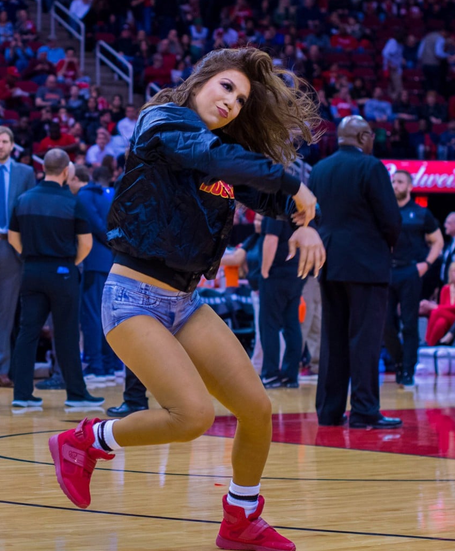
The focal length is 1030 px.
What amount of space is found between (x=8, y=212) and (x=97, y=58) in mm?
8954

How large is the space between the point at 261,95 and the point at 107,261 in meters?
5.77

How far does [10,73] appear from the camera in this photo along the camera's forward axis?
15.3 metres

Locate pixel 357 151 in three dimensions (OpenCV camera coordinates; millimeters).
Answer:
(837, -796, 6596)

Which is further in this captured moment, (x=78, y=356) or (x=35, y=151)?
(x=35, y=151)

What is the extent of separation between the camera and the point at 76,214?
7547 mm

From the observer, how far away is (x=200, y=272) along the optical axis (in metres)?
3.31

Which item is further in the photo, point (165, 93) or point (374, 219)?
point (374, 219)

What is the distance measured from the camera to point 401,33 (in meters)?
20.2

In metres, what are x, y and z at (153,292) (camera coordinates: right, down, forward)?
(-0.24, 0.05, 3.24)

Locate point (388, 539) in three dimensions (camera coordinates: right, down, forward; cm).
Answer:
(54, 88, 341)

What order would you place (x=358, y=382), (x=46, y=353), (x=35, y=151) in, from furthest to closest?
1. (x=35, y=151)
2. (x=46, y=353)
3. (x=358, y=382)

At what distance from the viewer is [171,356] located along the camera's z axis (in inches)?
123

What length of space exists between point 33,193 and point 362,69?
12.8 meters

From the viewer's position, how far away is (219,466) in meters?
5.04

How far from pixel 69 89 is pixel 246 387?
43.4ft

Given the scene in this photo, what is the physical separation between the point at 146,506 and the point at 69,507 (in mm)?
297

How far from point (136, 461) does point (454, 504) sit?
5.85ft

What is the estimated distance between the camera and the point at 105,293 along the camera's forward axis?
10.8 feet

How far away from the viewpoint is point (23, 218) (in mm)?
7515

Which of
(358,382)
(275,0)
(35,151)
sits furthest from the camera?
(275,0)

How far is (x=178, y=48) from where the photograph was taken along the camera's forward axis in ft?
58.9

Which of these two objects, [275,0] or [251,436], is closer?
[251,436]
